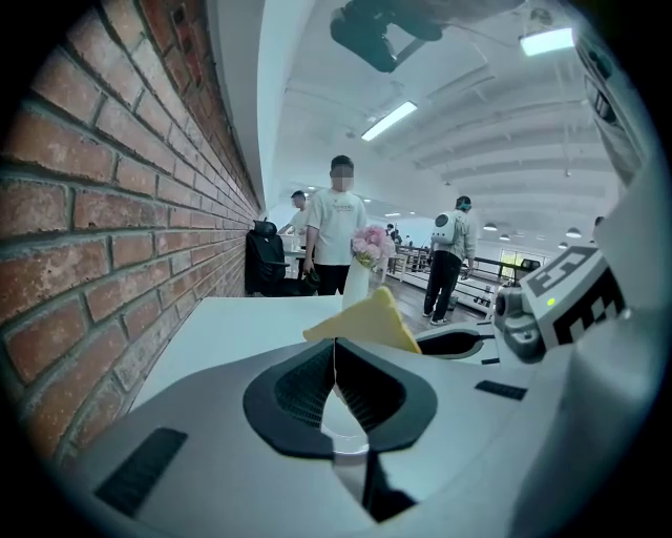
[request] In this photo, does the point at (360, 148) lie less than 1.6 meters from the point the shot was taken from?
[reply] no
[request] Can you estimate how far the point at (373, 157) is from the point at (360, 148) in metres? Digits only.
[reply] 0.37
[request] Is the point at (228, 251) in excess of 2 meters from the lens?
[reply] no
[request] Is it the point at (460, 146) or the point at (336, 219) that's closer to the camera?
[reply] point at (336, 219)
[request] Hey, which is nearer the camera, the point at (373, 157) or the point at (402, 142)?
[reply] point at (402, 142)
